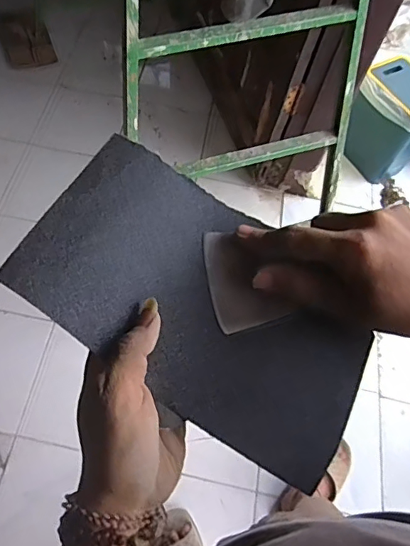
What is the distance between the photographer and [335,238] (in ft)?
0.984

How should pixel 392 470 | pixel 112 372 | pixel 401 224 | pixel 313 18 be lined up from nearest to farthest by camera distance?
1. pixel 112 372
2. pixel 401 224
3. pixel 313 18
4. pixel 392 470

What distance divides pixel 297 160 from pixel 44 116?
35.61 inches

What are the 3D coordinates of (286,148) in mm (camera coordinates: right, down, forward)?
(184, -284, 1103)

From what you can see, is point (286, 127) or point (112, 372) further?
point (286, 127)

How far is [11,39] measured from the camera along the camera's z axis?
178.6 cm

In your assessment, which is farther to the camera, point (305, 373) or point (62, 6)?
point (62, 6)

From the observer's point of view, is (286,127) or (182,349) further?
(286,127)

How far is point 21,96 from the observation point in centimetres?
171.7

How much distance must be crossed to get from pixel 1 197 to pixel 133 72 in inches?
35.07

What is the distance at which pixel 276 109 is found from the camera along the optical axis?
132.7 cm

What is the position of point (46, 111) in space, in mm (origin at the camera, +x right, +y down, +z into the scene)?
(-575, -588, 1686)

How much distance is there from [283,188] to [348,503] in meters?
0.881

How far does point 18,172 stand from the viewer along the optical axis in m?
1.588

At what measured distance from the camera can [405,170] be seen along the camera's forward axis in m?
1.691

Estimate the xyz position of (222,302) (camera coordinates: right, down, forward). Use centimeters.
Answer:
(1.1, 1.8, 33.1)

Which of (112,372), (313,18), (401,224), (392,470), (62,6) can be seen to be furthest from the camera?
(62,6)

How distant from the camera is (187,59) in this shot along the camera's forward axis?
1714 millimetres

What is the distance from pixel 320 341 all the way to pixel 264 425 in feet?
0.206

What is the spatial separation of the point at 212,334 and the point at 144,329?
5.2 centimetres

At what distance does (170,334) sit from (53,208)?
10.9 centimetres

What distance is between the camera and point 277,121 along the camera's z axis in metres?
1.350

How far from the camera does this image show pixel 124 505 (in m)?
0.275
